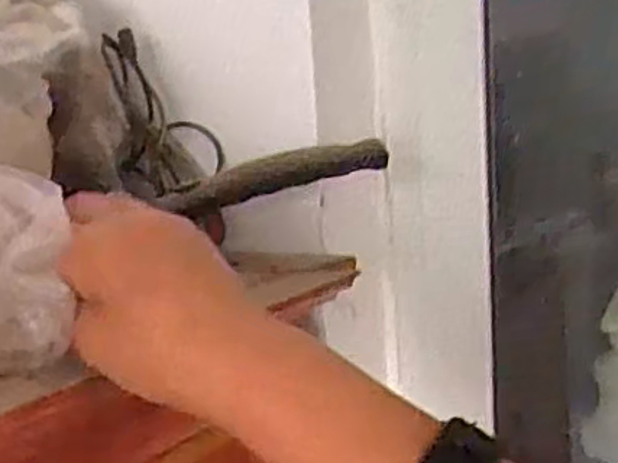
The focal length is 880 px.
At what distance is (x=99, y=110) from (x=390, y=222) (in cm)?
23.5

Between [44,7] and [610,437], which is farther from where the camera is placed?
[610,437]

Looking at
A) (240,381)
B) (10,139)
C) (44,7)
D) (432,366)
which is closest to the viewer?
(240,381)

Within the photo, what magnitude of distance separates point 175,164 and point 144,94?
0.186ft

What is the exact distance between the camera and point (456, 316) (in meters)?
0.67

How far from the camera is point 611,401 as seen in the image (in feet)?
2.39

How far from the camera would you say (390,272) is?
0.69 metres

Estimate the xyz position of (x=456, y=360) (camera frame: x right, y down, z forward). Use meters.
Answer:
(0.112, 0.098, 0.670)

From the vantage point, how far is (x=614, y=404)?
72.7 cm

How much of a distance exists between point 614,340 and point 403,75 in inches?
11.13

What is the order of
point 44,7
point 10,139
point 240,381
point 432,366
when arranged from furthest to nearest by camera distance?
point 432,366
point 44,7
point 10,139
point 240,381

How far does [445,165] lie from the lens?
65.0 cm

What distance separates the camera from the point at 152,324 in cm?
35.2

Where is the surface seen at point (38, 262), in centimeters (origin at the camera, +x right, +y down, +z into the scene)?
(-11.2, 1.3, 36.0)

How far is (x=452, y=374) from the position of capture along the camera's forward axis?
0.68 metres

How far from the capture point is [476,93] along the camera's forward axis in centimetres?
62.5

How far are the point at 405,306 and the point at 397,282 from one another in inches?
0.76

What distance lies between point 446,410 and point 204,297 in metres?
0.37

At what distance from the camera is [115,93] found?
611mm

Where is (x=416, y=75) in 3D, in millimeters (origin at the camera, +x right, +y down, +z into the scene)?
(79, -114, 647)

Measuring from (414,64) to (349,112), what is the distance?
0.06m

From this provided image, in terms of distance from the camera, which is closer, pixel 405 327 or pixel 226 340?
pixel 226 340
